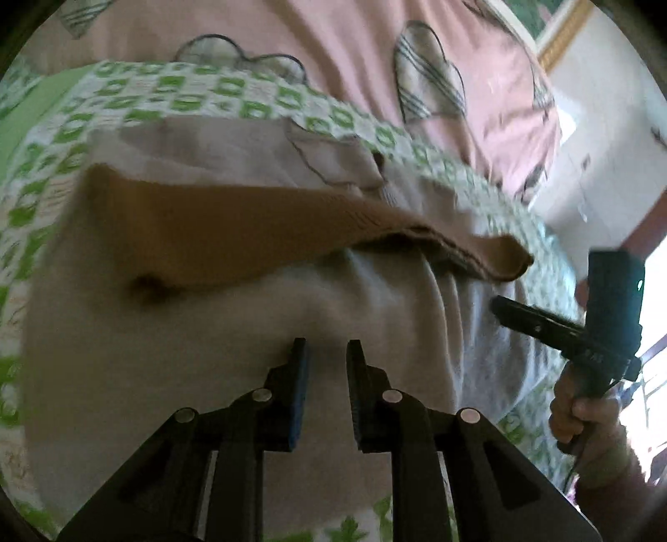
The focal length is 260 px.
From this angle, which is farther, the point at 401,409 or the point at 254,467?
the point at 401,409

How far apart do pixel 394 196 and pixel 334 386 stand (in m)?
0.207

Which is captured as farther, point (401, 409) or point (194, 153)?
point (194, 153)

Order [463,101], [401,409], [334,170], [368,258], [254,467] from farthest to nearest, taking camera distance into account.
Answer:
[463,101]
[334,170]
[368,258]
[401,409]
[254,467]

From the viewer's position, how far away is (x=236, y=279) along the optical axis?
128 millimetres

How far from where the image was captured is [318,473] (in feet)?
0.340

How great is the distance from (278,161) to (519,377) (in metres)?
0.331

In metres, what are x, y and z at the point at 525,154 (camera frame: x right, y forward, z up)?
(0.565, 0.509, 0.363)

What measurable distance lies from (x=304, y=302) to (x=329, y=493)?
0.108m

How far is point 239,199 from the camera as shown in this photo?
132 mm

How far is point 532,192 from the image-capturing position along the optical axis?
605 millimetres

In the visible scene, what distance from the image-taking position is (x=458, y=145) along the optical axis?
1.486ft

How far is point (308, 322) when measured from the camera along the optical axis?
13.8 centimetres

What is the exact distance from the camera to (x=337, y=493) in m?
0.100

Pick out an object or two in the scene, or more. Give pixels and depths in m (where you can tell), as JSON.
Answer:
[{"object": "green-checked bedsheet", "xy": [125, 96]}, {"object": "beige garment", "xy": [167, 355], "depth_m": 0.104}]

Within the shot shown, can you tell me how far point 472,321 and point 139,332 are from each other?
0.248 metres

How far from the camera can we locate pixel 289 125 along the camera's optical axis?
0.230 metres

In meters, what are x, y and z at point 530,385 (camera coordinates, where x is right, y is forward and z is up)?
(0.239, 0.215, -0.123)
